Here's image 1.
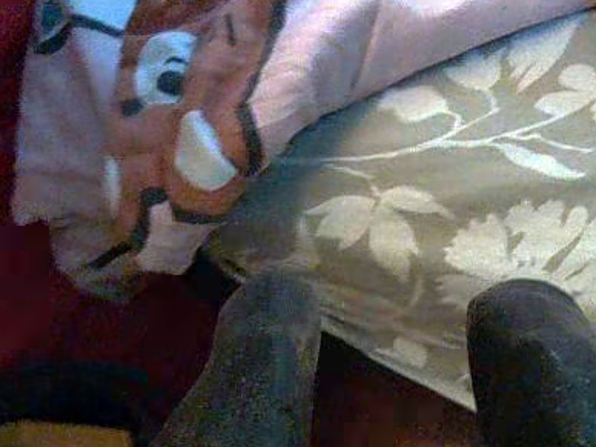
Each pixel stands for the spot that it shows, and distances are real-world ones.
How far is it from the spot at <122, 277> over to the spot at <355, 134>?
32.5 centimeters
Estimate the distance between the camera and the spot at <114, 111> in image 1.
38.8 centimeters
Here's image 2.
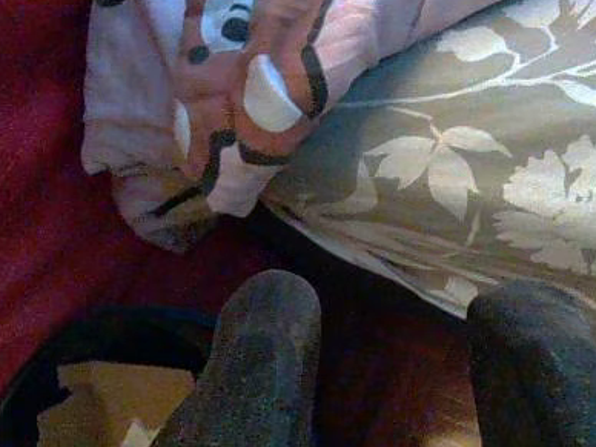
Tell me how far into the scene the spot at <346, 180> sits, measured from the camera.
41.7 centimeters
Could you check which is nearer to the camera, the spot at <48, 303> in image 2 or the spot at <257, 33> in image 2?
the spot at <257, 33> in image 2
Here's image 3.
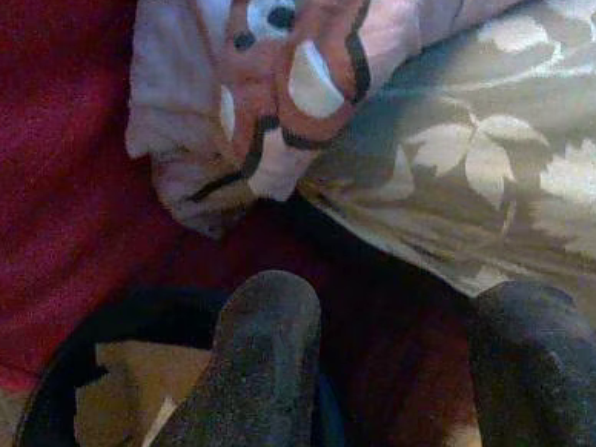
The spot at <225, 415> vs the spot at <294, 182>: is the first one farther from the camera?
no
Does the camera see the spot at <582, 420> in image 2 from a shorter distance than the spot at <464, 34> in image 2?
yes
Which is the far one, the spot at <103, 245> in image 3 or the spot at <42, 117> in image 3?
the spot at <103, 245> in image 3
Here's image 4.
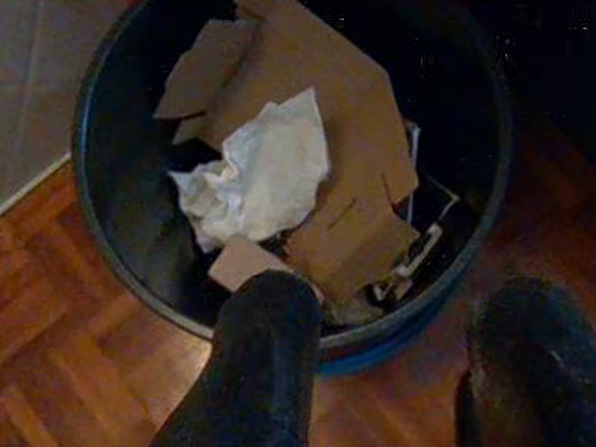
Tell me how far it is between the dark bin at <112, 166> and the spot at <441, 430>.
42.6 centimeters
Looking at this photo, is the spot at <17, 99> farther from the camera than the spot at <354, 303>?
yes
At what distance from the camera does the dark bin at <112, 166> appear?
46.2 centimeters
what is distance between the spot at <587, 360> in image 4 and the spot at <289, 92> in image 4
46.6 centimeters
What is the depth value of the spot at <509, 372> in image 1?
7.8 centimeters
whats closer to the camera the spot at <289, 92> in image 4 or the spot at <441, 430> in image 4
the spot at <289, 92> in image 4
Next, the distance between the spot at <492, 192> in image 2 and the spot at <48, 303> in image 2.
41.9 centimeters
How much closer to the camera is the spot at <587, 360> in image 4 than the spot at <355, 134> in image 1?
29.3 centimeters
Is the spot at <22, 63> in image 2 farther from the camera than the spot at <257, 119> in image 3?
yes
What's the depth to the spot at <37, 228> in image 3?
53.0 centimeters
